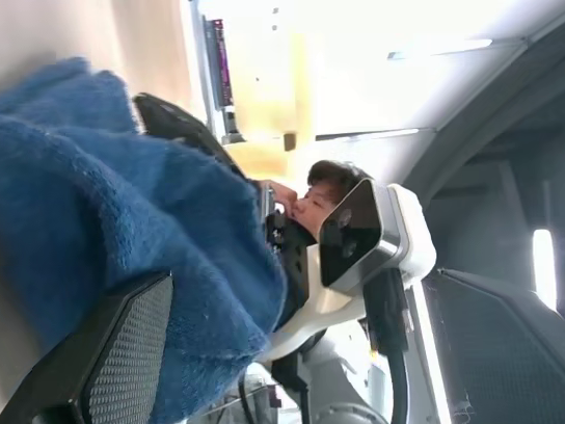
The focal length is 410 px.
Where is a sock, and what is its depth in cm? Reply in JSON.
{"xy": [141, 239], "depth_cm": 9.4}
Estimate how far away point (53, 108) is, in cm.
11.2
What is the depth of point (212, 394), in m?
0.118
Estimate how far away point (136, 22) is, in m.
0.245
